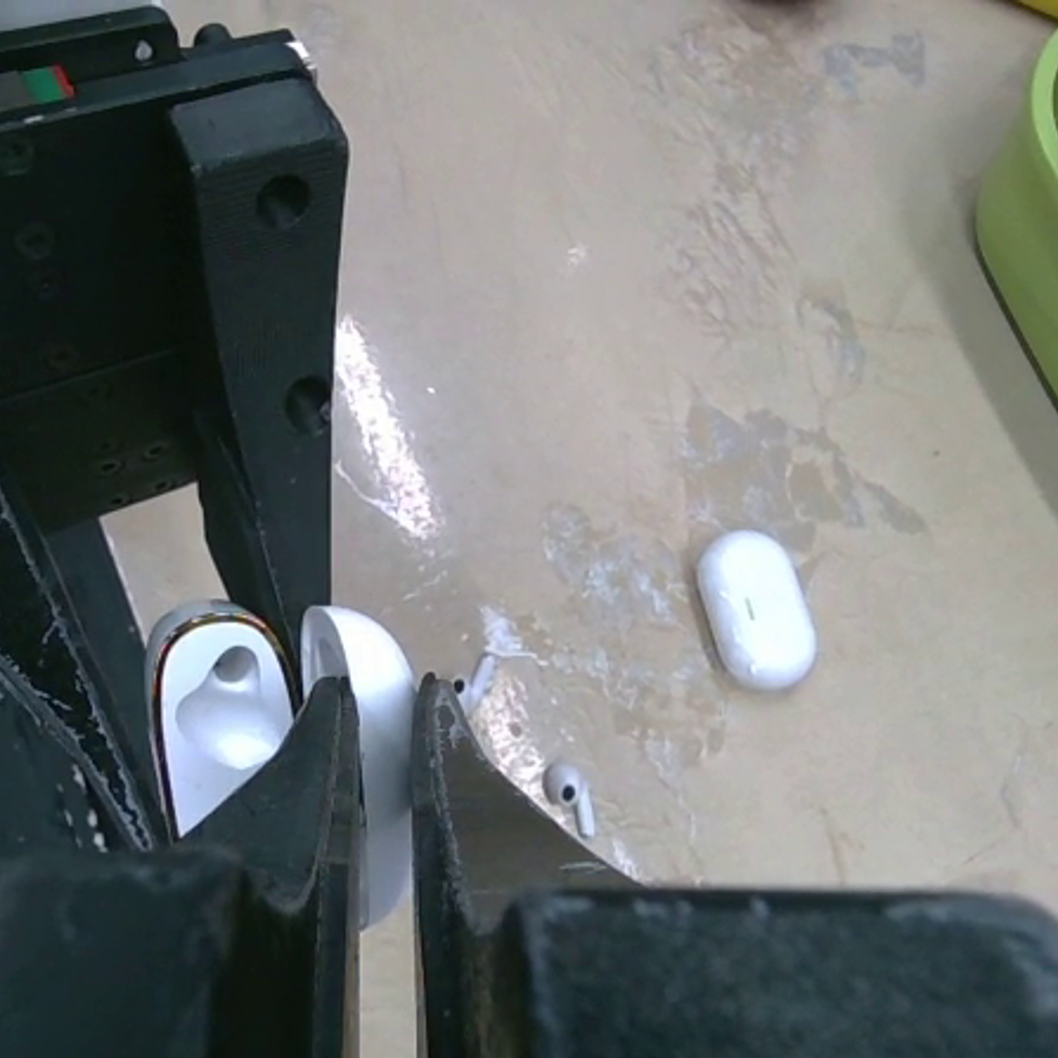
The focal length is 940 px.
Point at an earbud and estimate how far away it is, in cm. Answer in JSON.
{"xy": [564, 786], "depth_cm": 37.0}
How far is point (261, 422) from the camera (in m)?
0.141
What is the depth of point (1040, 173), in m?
0.371
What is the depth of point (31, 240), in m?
0.126
